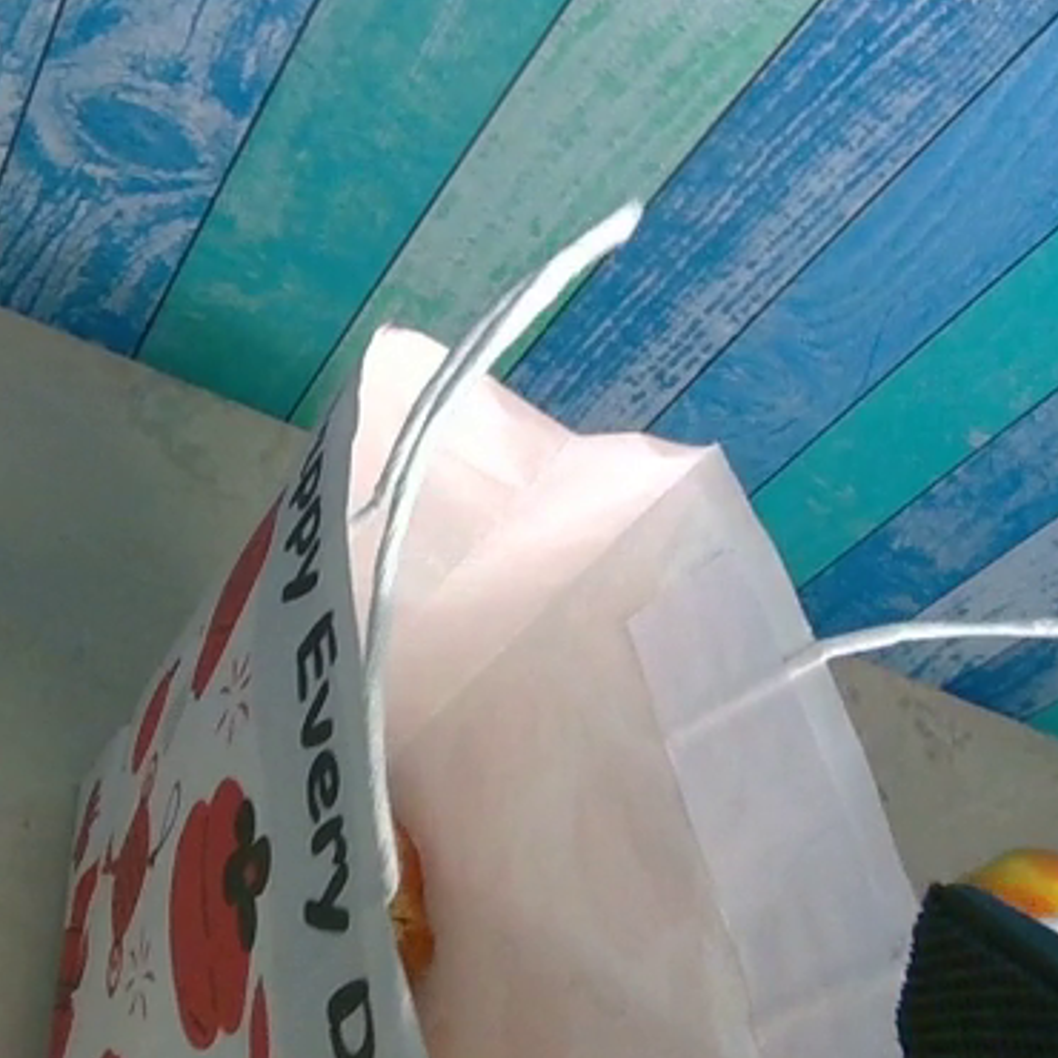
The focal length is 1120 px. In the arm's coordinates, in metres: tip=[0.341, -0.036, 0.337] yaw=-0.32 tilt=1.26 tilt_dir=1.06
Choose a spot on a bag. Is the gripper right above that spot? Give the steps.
Bag: at (644, 1056)
Going straight down, the gripper lands: below the picture
Gap right in the picture: about 0.165 m
Gap up in the picture: about 0.062 m
Picture right, in the arm's axes = (cos(yaw), sin(yaw)) = (cos(-0.32), sin(-0.32)) = (0.949, -0.315)
Picture up, in the arm's axes = (-sin(yaw), cos(yaw)) = (0.315, 0.949)
Move = gap right * picture right + gap up * picture up = 0.165 * (0.949, -0.315) + 0.062 * (0.315, 0.949) = (0.176, 0.007) m
New position = tip + move = (0.341, -0.036) + (0.176, 0.007) = (0.517, -0.029) m
Length of the move = sqrt(0.176^2 + 0.007^2) = 0.176 m
Lined up (within 0.02 m)? 0.176 >= 0.02, so no
